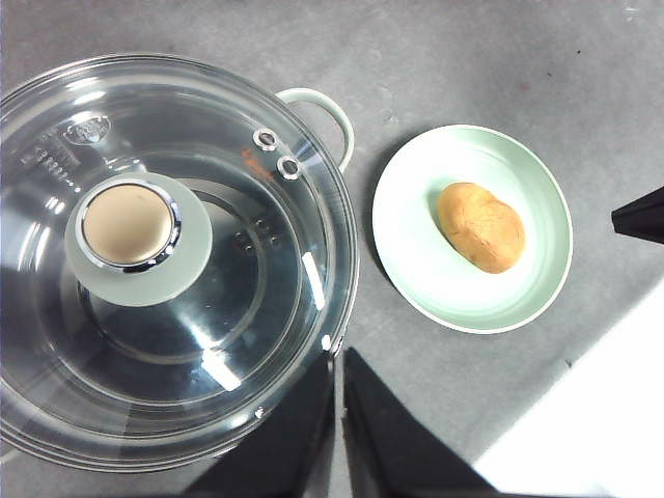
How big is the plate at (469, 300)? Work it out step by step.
Actual span ≈ 20.7 cm
Edge pixels: (424, 132), (520, 324)
Apparent span = √((520 - 424)² + (324 - 132)²) = 215 px
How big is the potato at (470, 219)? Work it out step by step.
Actual span ≈ 9.3 cm
Edge pixels: (439, 197), (520, 255)
Apparent span = √((520 - 439)² + (255 - 197)²) = 100 px
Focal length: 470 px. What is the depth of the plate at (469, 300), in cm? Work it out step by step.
Depth = focal length · actual span / apparent span = 470 · 20.7 / 215 = 45.3 cm
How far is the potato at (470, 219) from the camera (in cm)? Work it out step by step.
Depth = focal length · actual span / apparent span = 470 · 9.3 / 100 = 43.7 cm
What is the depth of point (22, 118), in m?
0.280
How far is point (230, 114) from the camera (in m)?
0.316
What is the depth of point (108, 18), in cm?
44.9
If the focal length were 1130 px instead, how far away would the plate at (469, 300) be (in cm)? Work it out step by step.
Depth = focal length · actual span / apparent span = 1130 · 20.7 / 215 = 108.8 cm
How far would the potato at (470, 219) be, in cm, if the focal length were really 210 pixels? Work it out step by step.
Depth = focal length · actual span / apparent span = 210 · 9.3 / 100 = 19.5 cm
